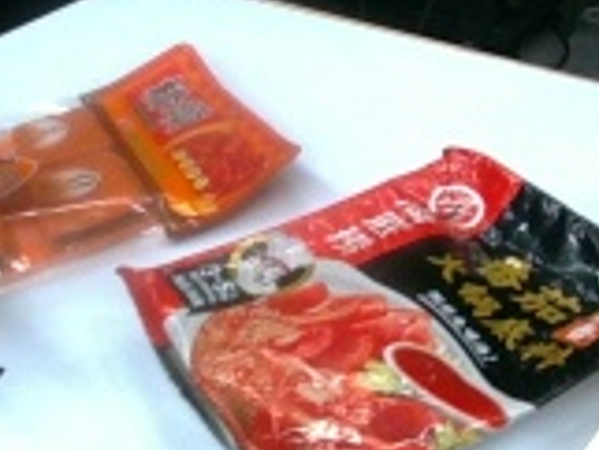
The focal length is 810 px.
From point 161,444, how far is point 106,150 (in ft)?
0.689

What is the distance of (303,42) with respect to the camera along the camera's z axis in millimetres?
614

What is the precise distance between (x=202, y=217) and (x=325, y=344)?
134mm

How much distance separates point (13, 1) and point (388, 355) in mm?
1261

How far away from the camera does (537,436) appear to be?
1.064ft

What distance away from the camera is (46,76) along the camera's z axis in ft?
1.972

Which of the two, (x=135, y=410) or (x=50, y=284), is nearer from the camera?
(x=135, y=410)

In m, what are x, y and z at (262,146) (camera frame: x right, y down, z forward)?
(-0.023, -0.046, 0.469)

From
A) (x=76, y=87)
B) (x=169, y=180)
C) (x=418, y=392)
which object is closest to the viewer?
(x=418, y=392)

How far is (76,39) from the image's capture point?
652 millimetres

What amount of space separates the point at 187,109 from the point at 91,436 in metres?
0.255

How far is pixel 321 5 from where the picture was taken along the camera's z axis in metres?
1.727

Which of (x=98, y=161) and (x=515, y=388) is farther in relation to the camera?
(x=98, y=161)

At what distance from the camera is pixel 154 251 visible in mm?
424

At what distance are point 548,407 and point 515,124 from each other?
0.219 meters

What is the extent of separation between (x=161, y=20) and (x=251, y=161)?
263 millimetres

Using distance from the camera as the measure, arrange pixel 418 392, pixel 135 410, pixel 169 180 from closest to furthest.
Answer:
pixel 418 392
pixel 135 410
pixel 169 180

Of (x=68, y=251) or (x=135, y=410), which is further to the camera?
(x=68, y=251)

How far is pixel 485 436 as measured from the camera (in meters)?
0.296

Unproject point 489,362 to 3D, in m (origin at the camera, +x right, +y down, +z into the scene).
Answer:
(0.072, 0.053, 0.323)

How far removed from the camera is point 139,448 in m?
0.327

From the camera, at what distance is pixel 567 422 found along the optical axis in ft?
1.080

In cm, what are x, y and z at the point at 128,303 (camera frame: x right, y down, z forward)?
(-8.5, 3.8, 39.6)
